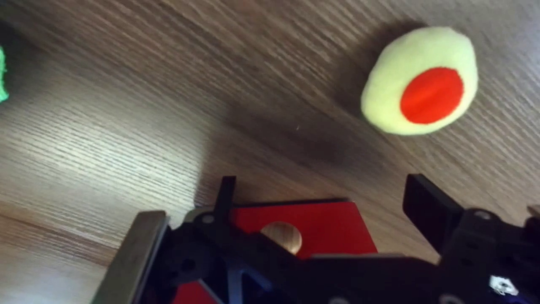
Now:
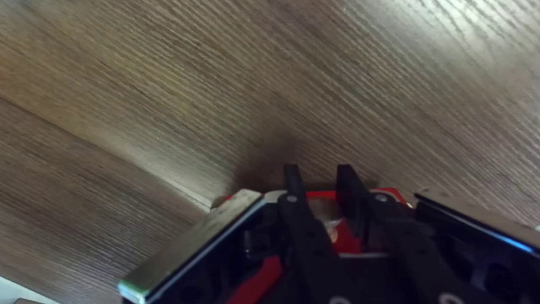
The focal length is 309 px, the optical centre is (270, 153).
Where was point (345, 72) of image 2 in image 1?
[296, 172]
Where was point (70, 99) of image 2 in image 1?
[32, 200]
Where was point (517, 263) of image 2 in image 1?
on the gripper
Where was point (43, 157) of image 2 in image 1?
[14, 243]
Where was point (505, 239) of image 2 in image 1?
on the gripper
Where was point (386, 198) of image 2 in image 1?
on the gripper
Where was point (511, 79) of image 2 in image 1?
[443, 173]
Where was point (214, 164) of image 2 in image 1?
hidden
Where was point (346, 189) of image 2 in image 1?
on the gripper
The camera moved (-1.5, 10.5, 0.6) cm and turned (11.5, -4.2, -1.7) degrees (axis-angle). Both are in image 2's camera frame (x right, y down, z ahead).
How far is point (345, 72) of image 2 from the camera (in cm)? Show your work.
Match in image 1: (296, 172)
Lens distortion: small
Without the rotation = (296, 172) rotated by (-11.5, 4.2, 1.7) degrees = (319, 238)
Parallax in y = 238 - 72 = 166 px
Pixels from centre = 238 - 153 = 85 px
Depth = (focal length × move down - pixels from centre × move ahead) / parallax = (309 × 10.5 - 85 × 0.6) / 166 = (3244.5 - 51) / 166 = 3193.5 / 166 = 19.2 cm
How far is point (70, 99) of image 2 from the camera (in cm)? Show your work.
Match in image 1: (32, 200)
Lens distortion: small
Without the rotation = (32, 200) rotated by (-11.5, 4.2, 1.7) degrees = (54, 255)
Parallax in y = 255 - 99 = 156 px
Pixels from centre = 255 - 153 = 102 px
Depth = (focal length × move down - pixels from centre × move ahead) / parallax = (309 × 10.5 - 102 × 0.6) / 156 = (3244.5 - 61.2) / 156 = 3183.3 / 156 = 20.4 cm
